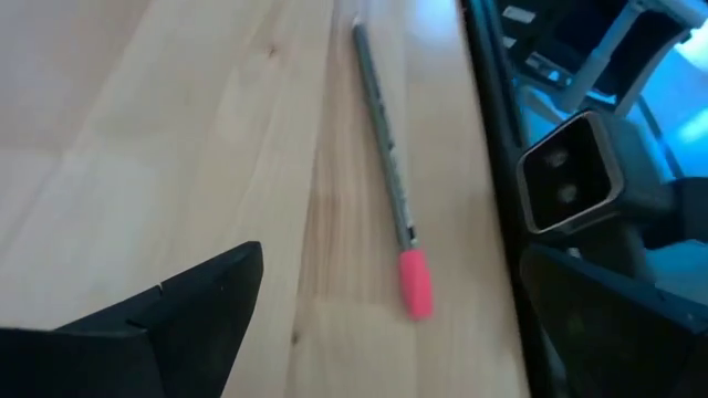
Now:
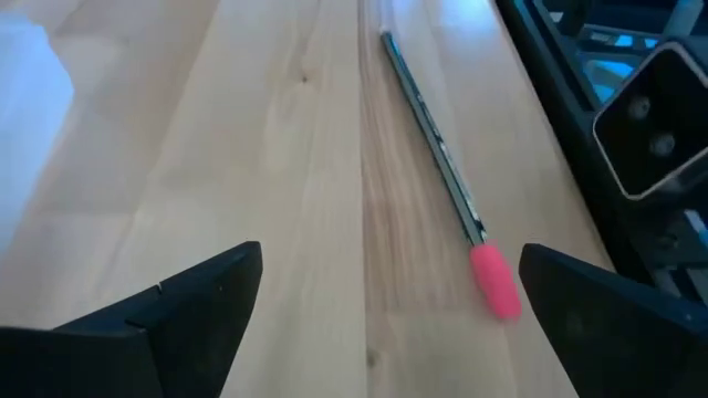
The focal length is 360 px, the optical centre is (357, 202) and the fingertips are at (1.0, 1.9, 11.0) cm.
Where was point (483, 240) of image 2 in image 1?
[413, 246]
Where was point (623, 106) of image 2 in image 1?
[545, 153]
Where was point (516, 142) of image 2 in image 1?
[456, 161]
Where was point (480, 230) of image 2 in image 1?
[411, 237]
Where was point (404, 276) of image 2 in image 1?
[337, 267]
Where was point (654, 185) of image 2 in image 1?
[555, 224]
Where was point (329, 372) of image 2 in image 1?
[254, 344]
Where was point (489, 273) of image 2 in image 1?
[412, 277]
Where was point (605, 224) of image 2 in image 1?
[511, 248]
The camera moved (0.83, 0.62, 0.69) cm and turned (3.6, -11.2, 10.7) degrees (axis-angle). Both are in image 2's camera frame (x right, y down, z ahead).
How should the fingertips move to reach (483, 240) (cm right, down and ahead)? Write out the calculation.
Match in image 1: (413, 246)
Lens distortion: small
Without the rotation = (413, 246) rotated by (-3.6, 11.2, -10.7) degrees = (499, 253)
Parallax in x = 499 − 483 = 16 px
Pixels from centre = 499 − 357 = 142 px
Depth = (focal length × move right − pixels from centre × move ahead) ÷ parallax = (360 × 0.83 − 142 × 0.69) ÷ 16 = (298.8 − 97.98) ÷ 16 = 200.82 ÷ 16 = 12.6 cm
Right of the camera = (x − centre x) × depth ÷ focal length = (483 − 357) × 12.6 ÷ 360 = 4.4 cm
Down from the camera = (y − centre y) × depth ÷ focal length = (240 − 202) × 12.6 ÷ 360 = 1.3 cm
From the fingertips = (right, down, depth) − fingertips = (4.4, 1.3, 12.6) − (1.0, 1.9, 11.0) = (3.4, -0.6, 1.6) cm
If I closed now, would that point be between the fingertips? no
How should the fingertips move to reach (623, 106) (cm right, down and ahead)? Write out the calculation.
Match in image 1: (545, 153)
Lens distortion: small
Without the rotation = (545, 153) rotated by (-3.6, 11.2, -10.7) degrees = (630, 126)
Parallax in y = 126 − 106 = 20 px
Pixels from centre = 126 − 202 = -76 px
Depth = (focal length × move down − pixels from centre × move ahead) ÷ parallax = (360 × 0.62 − (-76) × 0.69) ÷ 20 = (223.2 − (-52.44)) ÷ 20 = 275.64 ÷ 20 = 13.8 cm
Right of the camera ≈ 10.4 cm
Down from the camera ≈ -3.7 cm
From the fingertips = (right, down, depth) − fingertips = (10.4, -3.7, 13.8) − (1.0, 1.9, 11.0) = (9.4, -5.6, 2.8) cm
If I closed now, would that point be between the fingertips? no
